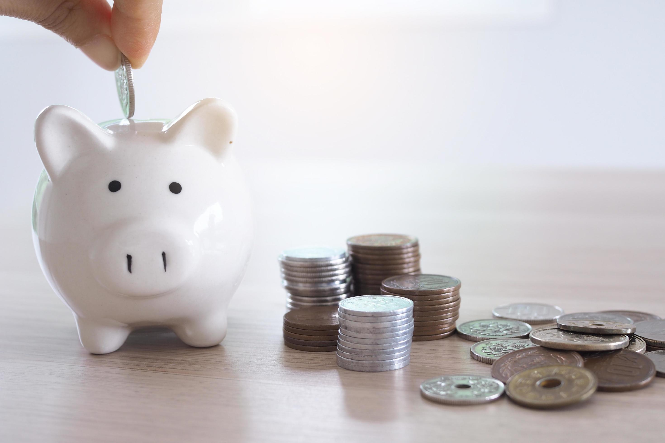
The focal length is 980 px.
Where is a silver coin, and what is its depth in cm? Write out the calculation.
Pixel: (577, 340)
Endpoints: (529, 337), (628, 343)
Size in the image = sqrt((628 - 529)**2 + (343 - 337)**2) = 99 px
Real size ~ 2.6 cm
Depth = focal length * real size / size in the image = 980 * 2.6 / 99 = 25.7 cm
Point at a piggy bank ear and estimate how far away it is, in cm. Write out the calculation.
Pixel: (66, 137)
Endpoints: (36, 145), (100, 127)
Size in the image = sqrt((100 - 36)**2 + (145 - 127)**2) = 66 px
Real size ~ 1.8 cm
Depth = focal length * real size / size in the image = 980 * 1.8 / 66 = 26.7 cm
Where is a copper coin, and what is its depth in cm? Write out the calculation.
Pixel: (532, 361)
Endpoints: (492, 366), (580, 355)
Size in the image = sqrt((580 - 492)**2 + (366 - 355)**2) = 89 px
Real size ~ 2.3 cm
Depth = focal length * real size / size in the image = 980 * 2.3 / 89 = 25.3 cm
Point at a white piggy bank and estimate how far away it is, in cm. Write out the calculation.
Pixel: (142, 222)
Endpoints: (116, 122), (184, 341)
Size in the image = sqrt((184 - 116)**2 + (341 - 122)**2) = 229 px
Real size ~ 6.3 cm
Depth = focal length * real size / size in the image = 980 * 6.3 / 229 = 27.0 cm
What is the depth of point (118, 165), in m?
0.266
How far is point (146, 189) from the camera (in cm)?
26.4
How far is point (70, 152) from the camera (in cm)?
26.9
